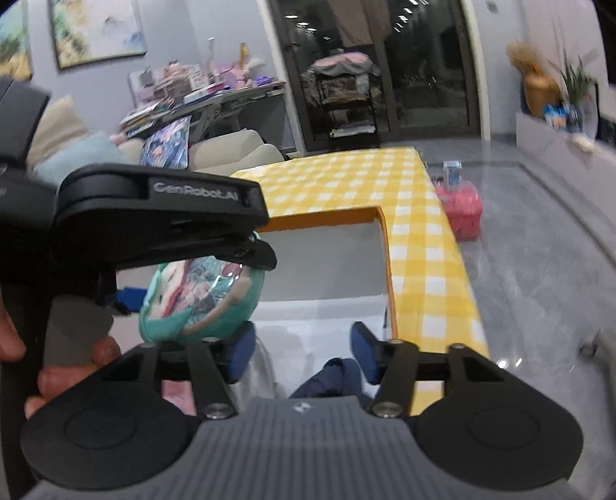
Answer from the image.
How much farther into the scene does pixel (197, 42) lie than pixel (301, 255), in centimeters? Just the number.

168.0

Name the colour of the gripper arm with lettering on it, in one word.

Black

Tell me by how much pixel (284, 180) is farther from the camera than pixel (441, 257). I need it in centimeters. Just the number.

38.0

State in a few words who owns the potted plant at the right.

Can't tell from the photo

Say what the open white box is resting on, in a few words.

A checkered tablecloth

